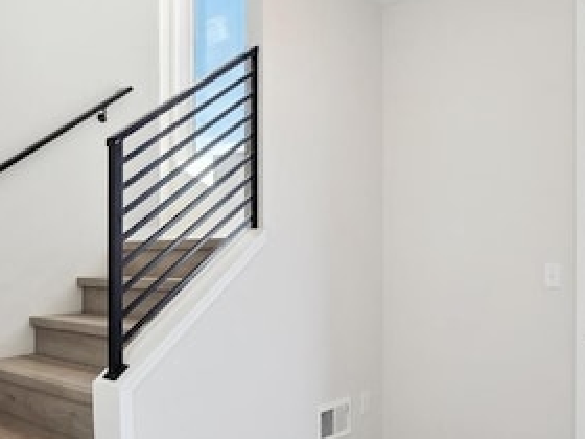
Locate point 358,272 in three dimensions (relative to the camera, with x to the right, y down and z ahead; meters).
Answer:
(0.39, 0.30, 3.19)

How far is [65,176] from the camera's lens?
3.27 m

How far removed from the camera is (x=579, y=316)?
262 centimetres

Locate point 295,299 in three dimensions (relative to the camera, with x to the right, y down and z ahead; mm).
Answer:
(28, 395, 2777)

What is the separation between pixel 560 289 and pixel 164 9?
318 centimetres

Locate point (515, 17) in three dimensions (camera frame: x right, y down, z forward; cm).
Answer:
(117, -105, 289)

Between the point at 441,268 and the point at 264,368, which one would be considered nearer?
the point at 264,368

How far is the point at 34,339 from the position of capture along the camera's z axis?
10.1 feet

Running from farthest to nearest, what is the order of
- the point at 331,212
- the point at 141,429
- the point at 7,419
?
the point at 331,212 > the point at 7,419 > the point at 141,429

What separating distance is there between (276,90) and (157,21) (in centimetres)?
145

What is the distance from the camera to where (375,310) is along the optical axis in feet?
10.8

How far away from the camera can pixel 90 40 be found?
3389 mm

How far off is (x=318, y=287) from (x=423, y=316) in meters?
0.71

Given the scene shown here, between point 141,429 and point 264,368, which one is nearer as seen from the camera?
point 141,429

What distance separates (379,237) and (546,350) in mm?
1112

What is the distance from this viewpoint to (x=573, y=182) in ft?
8.76

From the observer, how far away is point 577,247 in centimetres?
263

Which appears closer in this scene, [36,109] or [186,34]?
[36,109]

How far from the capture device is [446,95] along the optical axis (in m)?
3.14

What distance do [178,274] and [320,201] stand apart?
31.7 inches

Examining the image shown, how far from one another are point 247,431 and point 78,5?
252 centimetres

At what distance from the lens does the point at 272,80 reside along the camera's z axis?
2717 mm

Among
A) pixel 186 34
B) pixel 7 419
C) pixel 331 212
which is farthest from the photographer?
pixel 186 34
